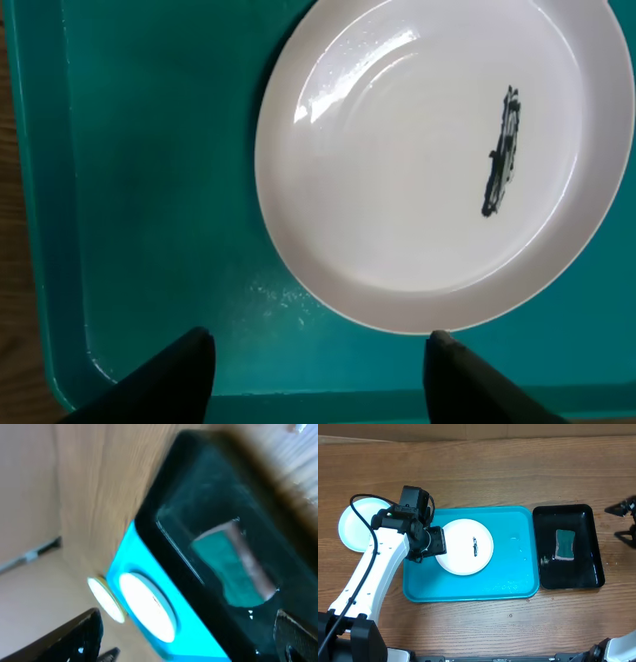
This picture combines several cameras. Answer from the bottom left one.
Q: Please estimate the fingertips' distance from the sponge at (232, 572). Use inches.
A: 7.2 inches
